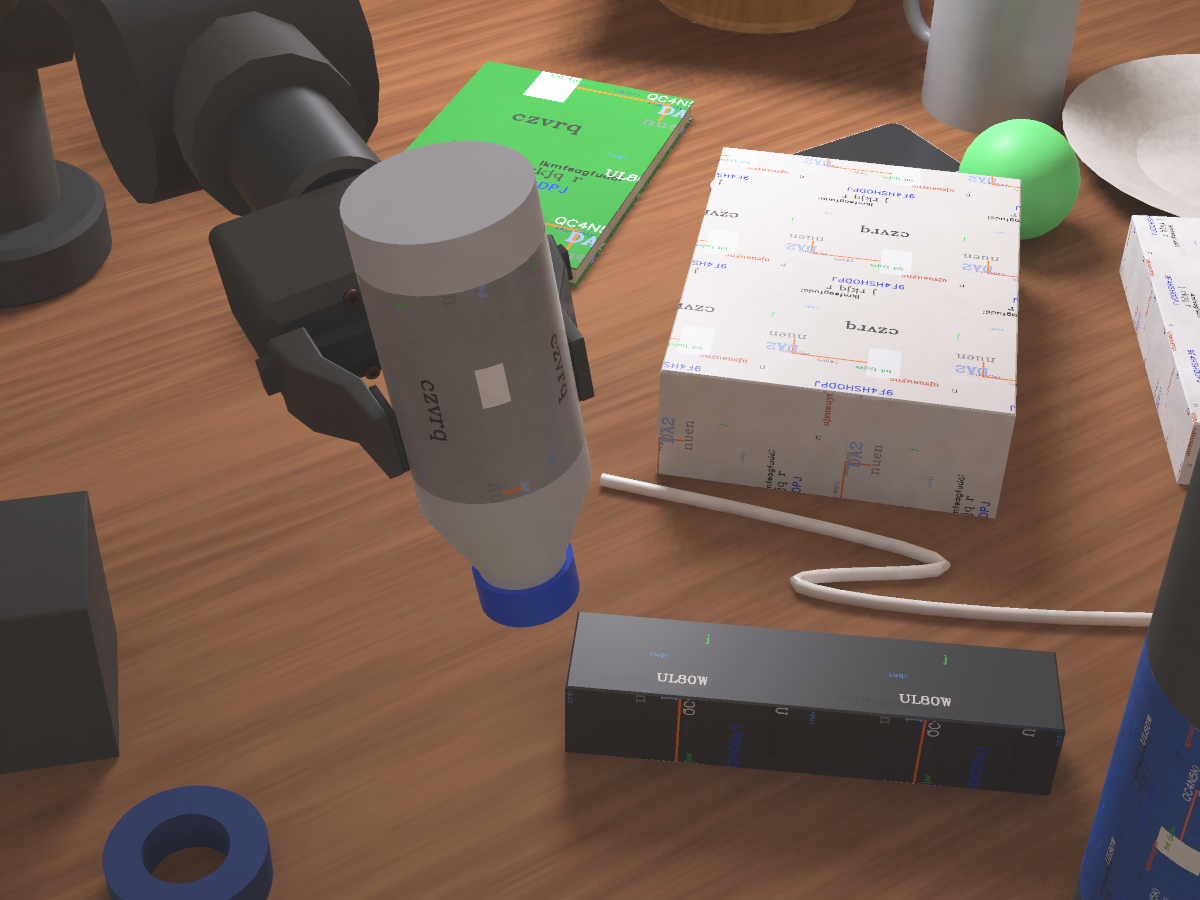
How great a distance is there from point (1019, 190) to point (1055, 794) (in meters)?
0.36

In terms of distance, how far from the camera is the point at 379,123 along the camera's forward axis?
1.13 metres

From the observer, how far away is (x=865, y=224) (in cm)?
93.6

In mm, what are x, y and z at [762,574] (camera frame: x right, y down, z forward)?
(72, 55, 820)

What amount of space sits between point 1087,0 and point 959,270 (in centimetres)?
47.6

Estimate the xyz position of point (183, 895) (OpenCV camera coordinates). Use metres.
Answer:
(-0.148, 0.159, 0.655)

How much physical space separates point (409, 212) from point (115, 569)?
41.3cm

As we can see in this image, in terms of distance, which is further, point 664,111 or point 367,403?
point 664,111

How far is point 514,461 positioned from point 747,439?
376 millimetres

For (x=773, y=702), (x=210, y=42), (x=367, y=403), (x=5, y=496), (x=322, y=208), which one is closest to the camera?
(x=367, y=403)

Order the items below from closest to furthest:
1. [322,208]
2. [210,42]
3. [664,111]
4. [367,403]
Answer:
1. [367,403]
2. [322,208]
3. [210,42]
4. [664,111]

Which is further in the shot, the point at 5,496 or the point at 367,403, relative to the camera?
the point at 5,496

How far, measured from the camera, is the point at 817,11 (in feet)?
4.10

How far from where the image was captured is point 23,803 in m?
0.71

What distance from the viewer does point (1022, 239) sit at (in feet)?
3.38

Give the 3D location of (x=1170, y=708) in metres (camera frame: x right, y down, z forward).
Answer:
(0.171, 0.077, 0.551)

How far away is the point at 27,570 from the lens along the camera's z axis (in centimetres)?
69.5

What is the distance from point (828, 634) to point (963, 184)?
1.083 feet

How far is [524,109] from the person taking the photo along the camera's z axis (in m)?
1.13

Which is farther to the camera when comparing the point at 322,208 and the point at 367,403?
the point at 322,208

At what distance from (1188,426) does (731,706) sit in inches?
11.46

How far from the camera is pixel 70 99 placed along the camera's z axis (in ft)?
3.78

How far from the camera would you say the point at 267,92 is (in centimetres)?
62.7
